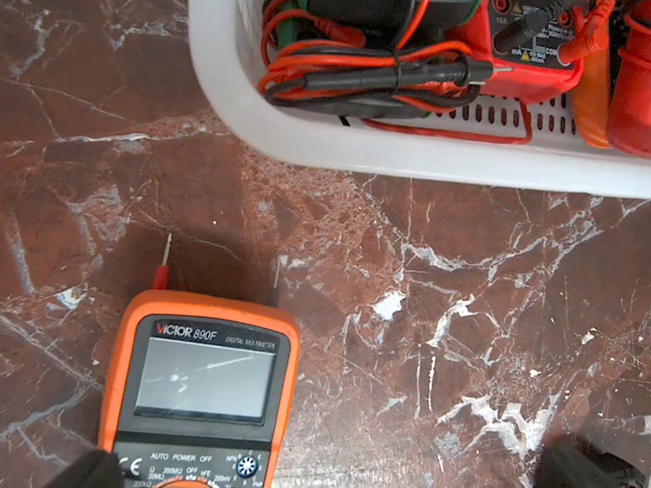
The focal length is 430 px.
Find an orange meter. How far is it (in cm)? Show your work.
Pixel: (204, 353)
Edges: (99, 444), (272, 475)
Apparent size = √((272 − 99)² + (475 − 444)²) = 176 px
Real size ≈ 7.6 cm
Depth = focal length × real size ÷ apparent size = 430 × 7.6 ÷ 176 = 18.6 cm
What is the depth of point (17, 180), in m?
0.208
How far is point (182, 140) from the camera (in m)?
0.230
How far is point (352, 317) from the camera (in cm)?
25.8
